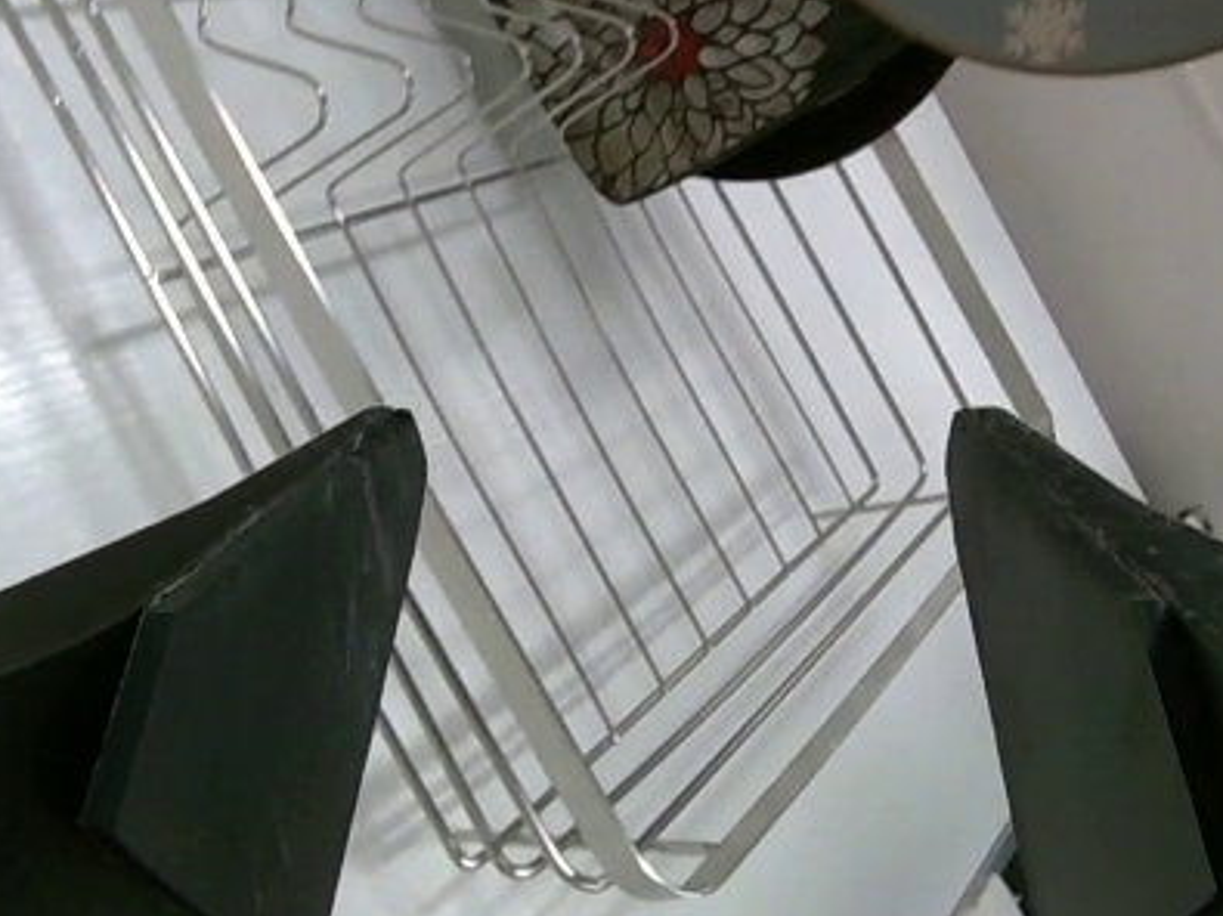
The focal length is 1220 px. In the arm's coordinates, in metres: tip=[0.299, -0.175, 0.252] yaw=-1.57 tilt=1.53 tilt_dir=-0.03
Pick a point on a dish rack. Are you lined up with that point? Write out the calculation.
Dish rack: pixel (688, 394)
Where the gripper would land, going straight down: (18, 793)
Error right in the image ~ 0.213 m
Error up in the image ~ 0.204 m
Image right, in the arm's axes = (cos(yaw), sin(yaw)) = (cos(-1.57), sin(-1.57)) = (0.001, -1.000)
Image up, in the arm's axes = (-sin(yaw), cos(yaw)) = (1.000, 0.001)
Move = error right * image right + error up * image up = 0.213 * (0.001, -1.000) + 0.204 * (1.000, 0.001) = (0.204, -0.213) m
Goal = tip + move = (0.299, -0.175) + (0.204, -0.213) = (0.503, -0.388) m
Distance to move = sqrt(0.204**2 + (-0.213)**2) = 0.295 m
Lined up (within 0.02 m)? 0.295 >= 0.02, so no
